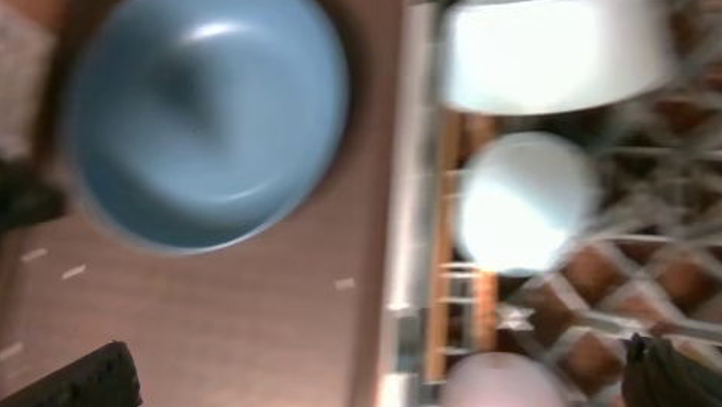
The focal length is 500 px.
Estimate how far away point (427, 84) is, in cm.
26.0
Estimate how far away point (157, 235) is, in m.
0.328
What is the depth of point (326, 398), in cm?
32.8
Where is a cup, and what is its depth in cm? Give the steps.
Location: (558, 43)
Endpoints: (445, 59), (666, 28)
Size in the image = √((666 - 445)² + (59 - 28)²) = 223 px
True size ≈ 10.5 cm
Distance = focal length × true size / size in the image = 500 × 10.5 / 223 = 23.5 cm
